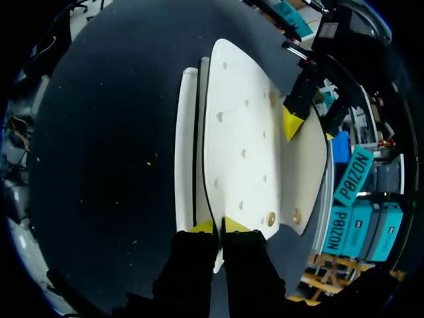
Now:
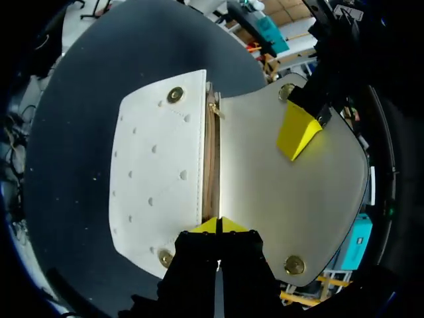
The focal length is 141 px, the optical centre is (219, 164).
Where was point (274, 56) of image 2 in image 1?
[299, 40]
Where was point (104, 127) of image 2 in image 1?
[161, 89]
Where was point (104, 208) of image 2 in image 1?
[165, 208]
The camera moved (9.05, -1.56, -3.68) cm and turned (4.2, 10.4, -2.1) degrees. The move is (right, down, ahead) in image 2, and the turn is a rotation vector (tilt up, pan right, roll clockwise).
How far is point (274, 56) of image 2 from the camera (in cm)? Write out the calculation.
In image 1: (299, 40)
Lens distortion: too large to triangulate
Depth by eye: about 99.7 cm
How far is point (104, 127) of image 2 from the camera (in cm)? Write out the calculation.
In image 1: (161, 89)
Lens distortion: too large to triangulate
Depth by eye: about 14.7 cm
